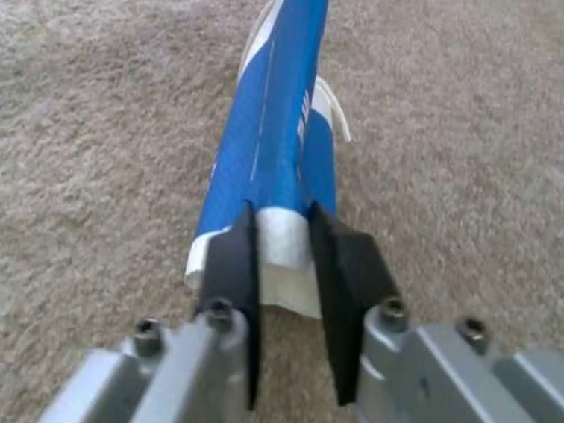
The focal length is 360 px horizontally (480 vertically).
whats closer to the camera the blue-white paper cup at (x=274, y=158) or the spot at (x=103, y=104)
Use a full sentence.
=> In the comparison between the blue-white paper cup at (x=274, y=158) and the spot at (x=103, y=104), the closer to the camera is the blue-white paper cup at (x=274, y=158).
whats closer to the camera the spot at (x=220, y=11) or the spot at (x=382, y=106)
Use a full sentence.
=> In the comparison between the spot at (x=220, y=11) and the spot at (x=382, y=106), the closer to the camera is the spot at (x=382, y=106).
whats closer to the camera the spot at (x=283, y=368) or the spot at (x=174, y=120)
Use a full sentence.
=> In the comparison between the spot at (x=283, y=368) and the spot at (x=174, y=120), the closer to the camera is the spot at (x=283, y=368).
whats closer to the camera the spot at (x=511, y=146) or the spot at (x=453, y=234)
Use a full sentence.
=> In the comparison between the spot at (x=511, y=146) and the spot at (x=453, y=234), the closer to the camera is the spot at (x=453, y=234).
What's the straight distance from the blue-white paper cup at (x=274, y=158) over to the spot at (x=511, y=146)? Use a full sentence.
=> Between the blue-white paper cup at (x=274, y=158) and the spot at (x=511, y=146), the distance is 18.3 centimeters.
